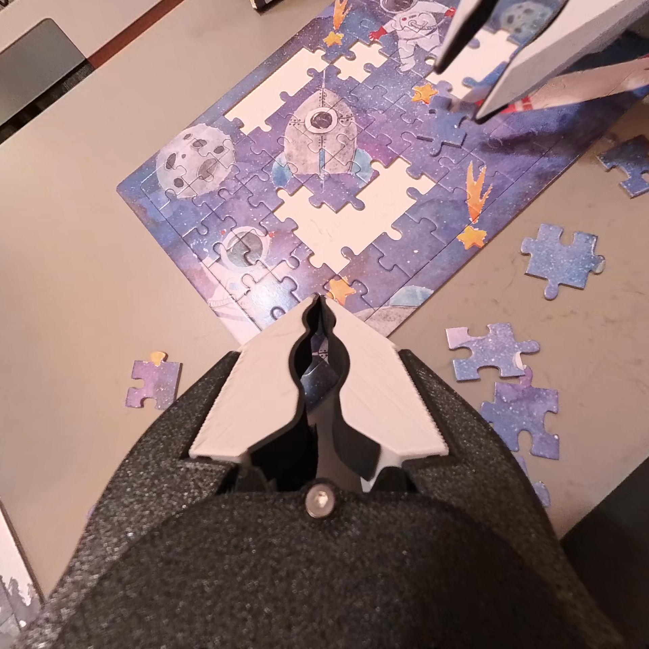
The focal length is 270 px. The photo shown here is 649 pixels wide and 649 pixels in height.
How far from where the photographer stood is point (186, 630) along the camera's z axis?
0.04 metres

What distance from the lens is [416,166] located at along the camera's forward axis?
169 mm

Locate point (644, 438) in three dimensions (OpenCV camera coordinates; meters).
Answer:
(0.141, 0.050, 0.120)

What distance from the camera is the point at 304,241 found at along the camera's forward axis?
169 mm

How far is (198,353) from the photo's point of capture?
162 mm

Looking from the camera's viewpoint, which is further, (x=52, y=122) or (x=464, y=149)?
(x=52, y=122)

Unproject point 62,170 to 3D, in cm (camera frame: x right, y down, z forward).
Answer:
(-20.8, -12.2, 21.5)

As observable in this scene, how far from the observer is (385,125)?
17.9 cm

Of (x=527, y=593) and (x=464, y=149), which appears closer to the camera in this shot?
(x=527, y=593)

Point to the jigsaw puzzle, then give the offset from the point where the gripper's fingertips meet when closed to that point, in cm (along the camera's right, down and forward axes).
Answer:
(316, 196), offset (-0.5, -6.8, 2.2)

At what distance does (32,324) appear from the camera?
7.30 inches

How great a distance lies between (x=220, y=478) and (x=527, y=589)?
0.185ft

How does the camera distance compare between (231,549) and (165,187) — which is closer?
(231,549)

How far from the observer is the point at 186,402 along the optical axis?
2.98 inches

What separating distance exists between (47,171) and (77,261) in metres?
0.10

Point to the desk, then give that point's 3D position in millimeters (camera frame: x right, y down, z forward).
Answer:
[70, 210], at (-191, -85, 204)

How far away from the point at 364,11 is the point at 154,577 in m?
0.32

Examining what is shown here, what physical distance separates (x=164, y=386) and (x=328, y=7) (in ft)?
1.00

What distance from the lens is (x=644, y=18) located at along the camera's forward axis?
0.545 feet
